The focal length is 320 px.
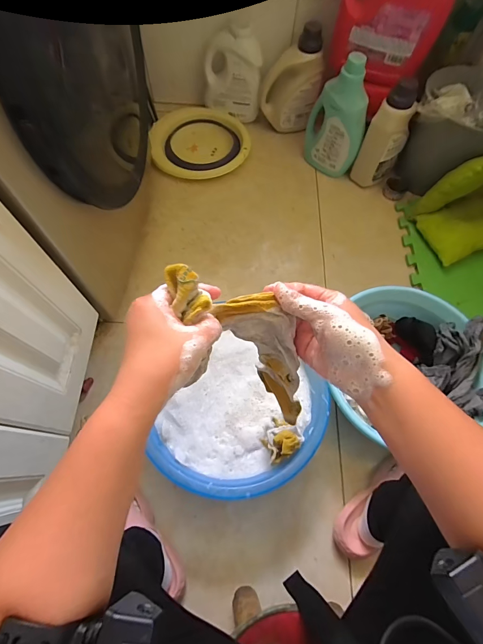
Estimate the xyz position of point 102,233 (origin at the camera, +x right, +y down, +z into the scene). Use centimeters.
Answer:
(-33.0, -21.1, 76.7)

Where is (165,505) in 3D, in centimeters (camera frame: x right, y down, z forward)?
(-14.7, 35.7, 62.7)

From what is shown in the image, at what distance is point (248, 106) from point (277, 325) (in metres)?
1.02

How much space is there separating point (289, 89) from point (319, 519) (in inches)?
45.47

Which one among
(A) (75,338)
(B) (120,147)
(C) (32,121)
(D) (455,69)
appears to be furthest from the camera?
(D) (455,69)

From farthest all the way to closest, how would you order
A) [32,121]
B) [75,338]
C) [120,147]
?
[120,147]
[75,338]
[32,121]

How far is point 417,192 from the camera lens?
3.295 feet

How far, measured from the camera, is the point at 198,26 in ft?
3.30

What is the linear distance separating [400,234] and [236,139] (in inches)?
23.26

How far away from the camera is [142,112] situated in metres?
0.77

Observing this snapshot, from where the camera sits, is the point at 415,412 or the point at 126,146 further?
the point at 126,146

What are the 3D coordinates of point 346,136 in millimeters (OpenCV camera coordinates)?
(293, -514, 895)

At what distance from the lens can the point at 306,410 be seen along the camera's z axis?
2.097 feet

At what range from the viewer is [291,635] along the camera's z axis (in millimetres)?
428

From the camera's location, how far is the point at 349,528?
60.7 centimetres

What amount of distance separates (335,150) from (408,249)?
0.36 metres

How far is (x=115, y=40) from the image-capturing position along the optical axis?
675 millimetres

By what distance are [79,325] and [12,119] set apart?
1.106 feet

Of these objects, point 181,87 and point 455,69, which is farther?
point 181,87

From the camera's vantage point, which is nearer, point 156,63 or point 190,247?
point 190,247

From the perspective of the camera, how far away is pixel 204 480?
1.818ft

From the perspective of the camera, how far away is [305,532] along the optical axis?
631mm

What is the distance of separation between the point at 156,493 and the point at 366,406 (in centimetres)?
52.0
